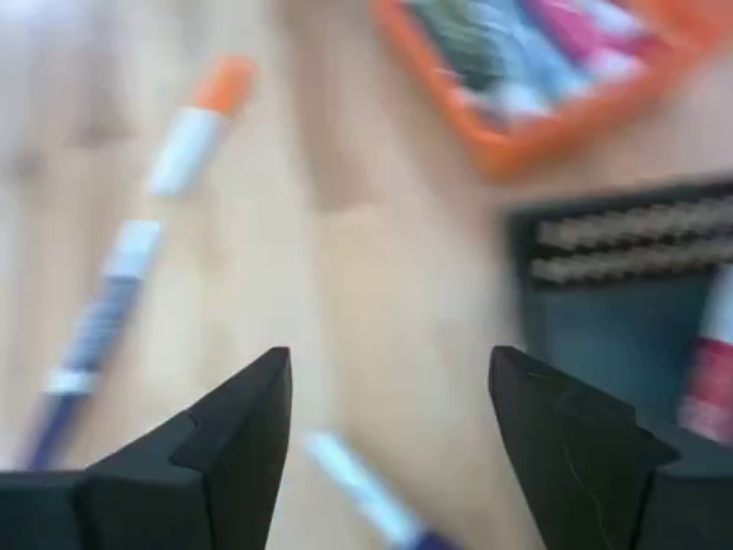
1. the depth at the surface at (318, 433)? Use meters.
0.197
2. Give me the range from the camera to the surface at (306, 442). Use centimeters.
19.9
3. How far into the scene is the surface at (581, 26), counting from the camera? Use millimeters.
215
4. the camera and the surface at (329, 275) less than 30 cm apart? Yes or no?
Yes.
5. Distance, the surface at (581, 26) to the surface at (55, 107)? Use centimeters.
29.3
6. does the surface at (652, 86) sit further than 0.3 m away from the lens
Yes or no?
No.
